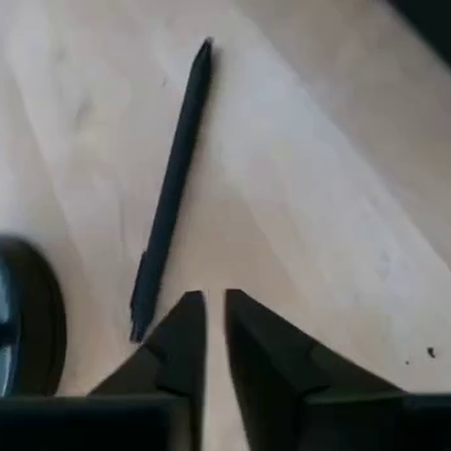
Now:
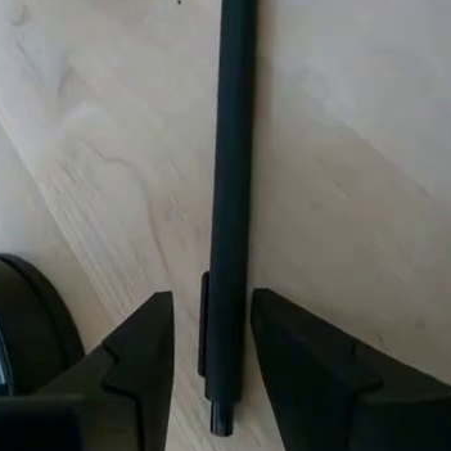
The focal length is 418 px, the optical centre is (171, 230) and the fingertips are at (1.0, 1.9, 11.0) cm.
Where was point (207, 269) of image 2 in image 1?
[145, 250]
